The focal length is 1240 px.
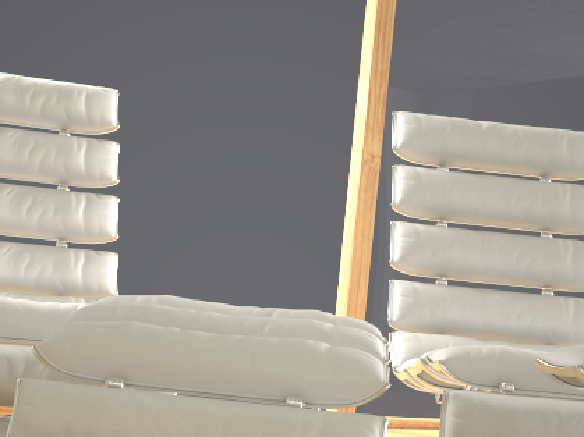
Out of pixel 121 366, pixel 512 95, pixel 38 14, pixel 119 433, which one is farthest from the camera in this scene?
pixel 512 95

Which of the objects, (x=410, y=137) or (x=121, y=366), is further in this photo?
(x=410, y=137)

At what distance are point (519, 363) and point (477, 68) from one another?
2.22m

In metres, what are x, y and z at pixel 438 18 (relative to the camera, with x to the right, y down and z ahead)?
(0.53, -0.72, 4.51)

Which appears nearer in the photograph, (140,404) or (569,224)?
(140,404)

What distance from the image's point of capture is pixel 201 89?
158 inches

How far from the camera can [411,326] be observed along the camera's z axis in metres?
3.08

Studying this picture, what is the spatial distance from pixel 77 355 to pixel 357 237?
96.5 inches

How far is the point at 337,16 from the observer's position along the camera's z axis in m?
4.28

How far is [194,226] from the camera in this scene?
4.00 metres

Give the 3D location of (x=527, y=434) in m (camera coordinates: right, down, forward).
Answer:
(0.47, 0.43, 2.45)

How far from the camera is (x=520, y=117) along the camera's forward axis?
4.73 meters

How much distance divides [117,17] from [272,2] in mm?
567

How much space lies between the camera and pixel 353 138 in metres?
4.32

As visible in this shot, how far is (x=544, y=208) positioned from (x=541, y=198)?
27 millimetres

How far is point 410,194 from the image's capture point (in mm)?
3192

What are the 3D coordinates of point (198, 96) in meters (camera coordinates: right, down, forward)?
(-0.30, -0.39, 4.00)

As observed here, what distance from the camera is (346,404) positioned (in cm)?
190

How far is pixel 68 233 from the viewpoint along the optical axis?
3.21 meters

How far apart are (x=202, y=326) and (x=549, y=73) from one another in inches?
119

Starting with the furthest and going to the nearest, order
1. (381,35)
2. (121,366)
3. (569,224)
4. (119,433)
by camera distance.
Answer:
(381,35)
(569,224)
(121,366)
(119,433)

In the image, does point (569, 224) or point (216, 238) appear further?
point (216, 238)

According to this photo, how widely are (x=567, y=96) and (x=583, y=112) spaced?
0.10m
